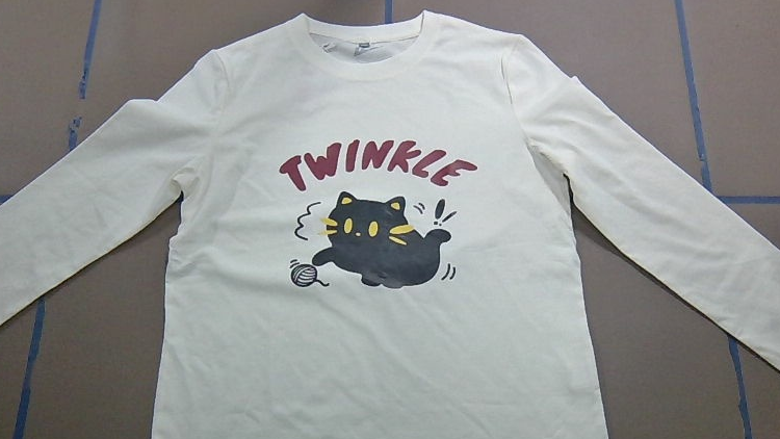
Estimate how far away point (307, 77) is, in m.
0.95
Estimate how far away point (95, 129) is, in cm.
92.1
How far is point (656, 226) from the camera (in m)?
0.89
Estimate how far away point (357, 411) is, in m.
0.80
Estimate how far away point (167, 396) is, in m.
0.81
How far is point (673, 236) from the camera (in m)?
0.89
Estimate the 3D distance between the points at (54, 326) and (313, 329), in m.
0.30
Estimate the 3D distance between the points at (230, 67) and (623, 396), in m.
0.64
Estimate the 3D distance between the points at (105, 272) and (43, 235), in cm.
9.4
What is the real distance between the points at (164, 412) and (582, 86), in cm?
66.1
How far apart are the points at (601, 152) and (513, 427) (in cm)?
37.3
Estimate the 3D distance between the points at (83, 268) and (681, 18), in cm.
85.3
